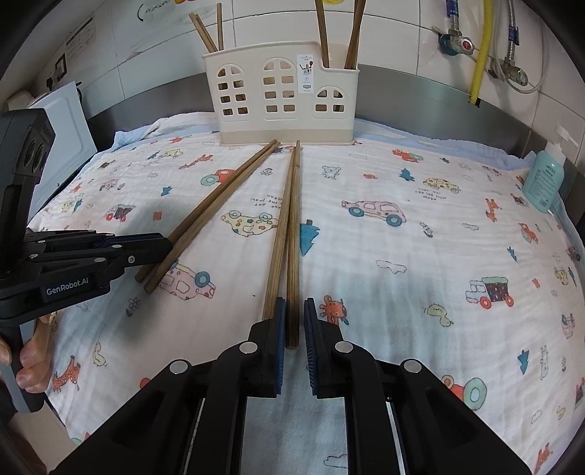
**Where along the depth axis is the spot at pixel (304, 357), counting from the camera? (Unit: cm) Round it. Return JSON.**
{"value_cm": 11}

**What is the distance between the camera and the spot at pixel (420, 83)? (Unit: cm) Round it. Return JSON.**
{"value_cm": 26}

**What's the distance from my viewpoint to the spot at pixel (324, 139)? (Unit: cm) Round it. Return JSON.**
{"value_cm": 27}

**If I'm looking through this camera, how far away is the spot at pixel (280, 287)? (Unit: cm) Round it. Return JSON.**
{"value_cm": 14}

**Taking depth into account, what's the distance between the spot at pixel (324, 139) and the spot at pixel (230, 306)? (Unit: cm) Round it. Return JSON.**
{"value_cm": 24}

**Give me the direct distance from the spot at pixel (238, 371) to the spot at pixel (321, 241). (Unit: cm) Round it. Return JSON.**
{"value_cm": 11}

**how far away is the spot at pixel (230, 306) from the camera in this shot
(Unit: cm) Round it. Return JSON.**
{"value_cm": 13}

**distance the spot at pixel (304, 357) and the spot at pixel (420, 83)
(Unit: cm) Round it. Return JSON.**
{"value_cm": 43}

